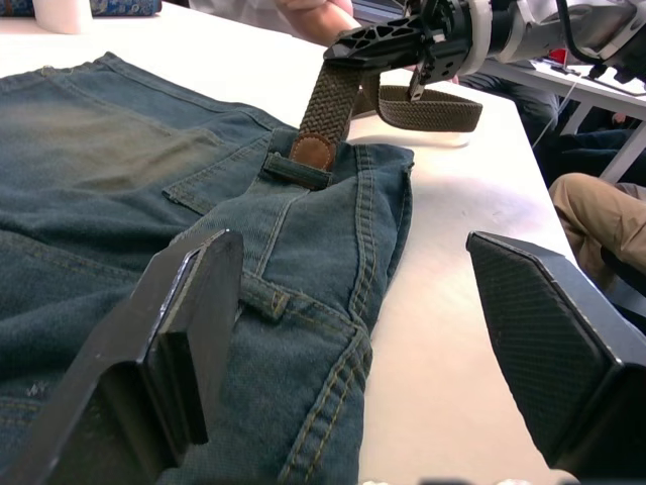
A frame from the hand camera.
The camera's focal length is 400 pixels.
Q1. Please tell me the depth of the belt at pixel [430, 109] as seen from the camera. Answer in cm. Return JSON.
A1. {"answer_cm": 39.0}

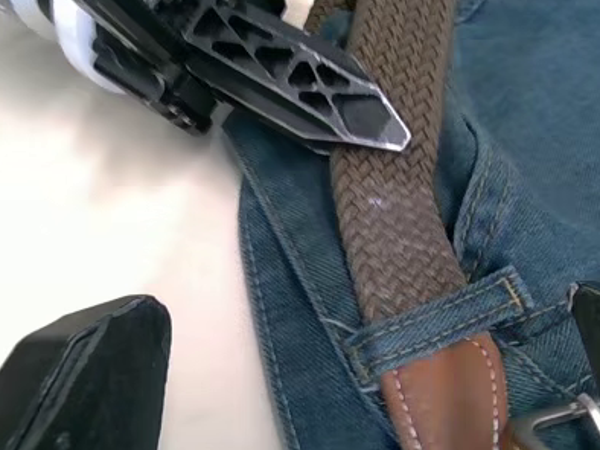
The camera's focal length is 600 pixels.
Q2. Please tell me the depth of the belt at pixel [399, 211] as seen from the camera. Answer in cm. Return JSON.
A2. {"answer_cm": 16.6}

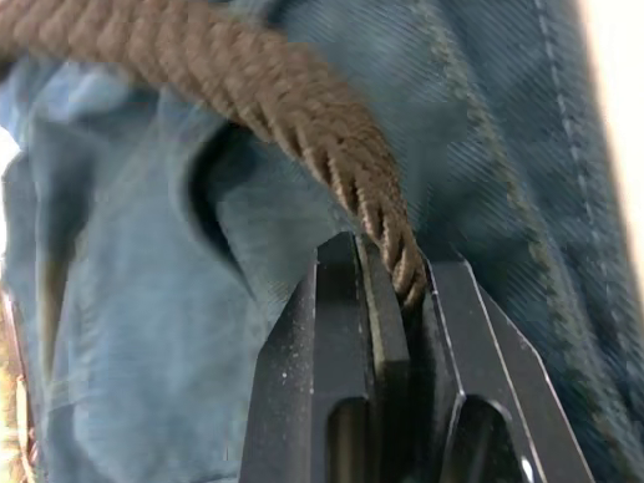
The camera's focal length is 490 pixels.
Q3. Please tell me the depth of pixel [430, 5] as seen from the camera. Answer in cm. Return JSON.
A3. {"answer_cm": 8.6}

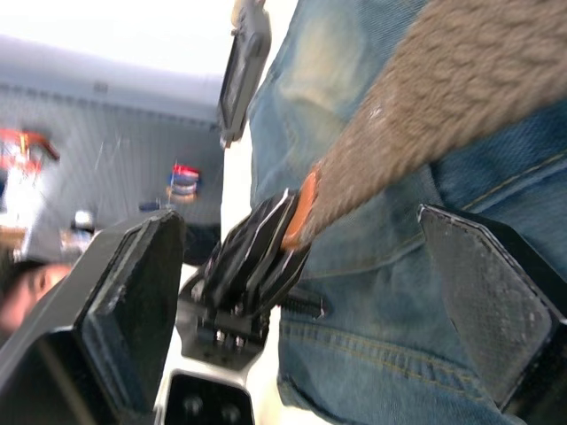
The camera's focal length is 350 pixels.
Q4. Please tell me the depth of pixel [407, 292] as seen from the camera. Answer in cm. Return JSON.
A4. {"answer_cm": 16.4}

